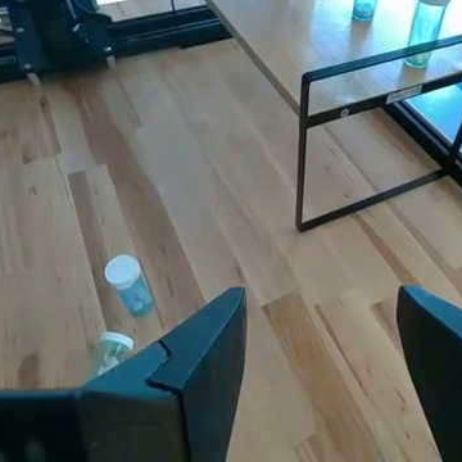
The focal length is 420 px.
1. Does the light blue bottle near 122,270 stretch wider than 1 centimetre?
Yep.
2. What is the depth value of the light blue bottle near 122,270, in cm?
33.2 centimetres.
